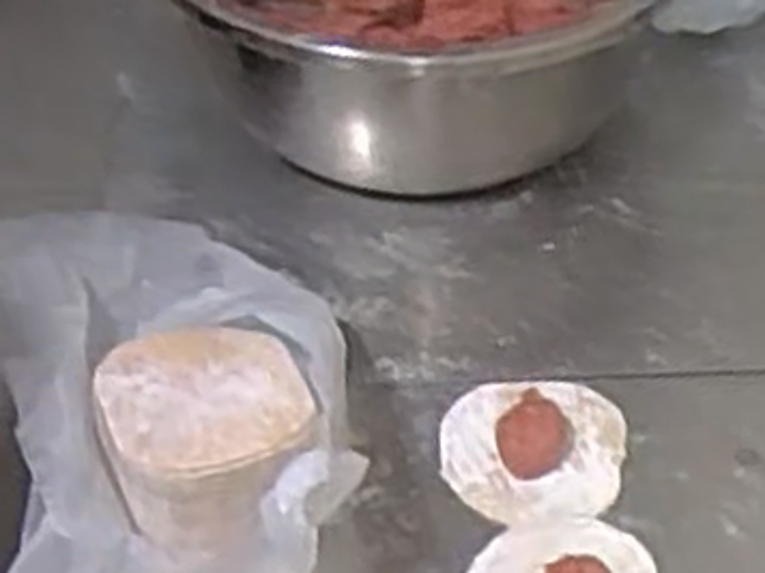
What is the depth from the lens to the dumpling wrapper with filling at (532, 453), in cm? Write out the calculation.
Edge pixels: (439, 453), (627, 453)
Physical size parallel to the image plane ≈ 8.5 cm
Size in the image = 627 − 439 = 188 px
Focal length ≈ 1500 px
Depth = focal length × physical size / size in the image = 1500 × 8.5 / 188 = 67.8 cm
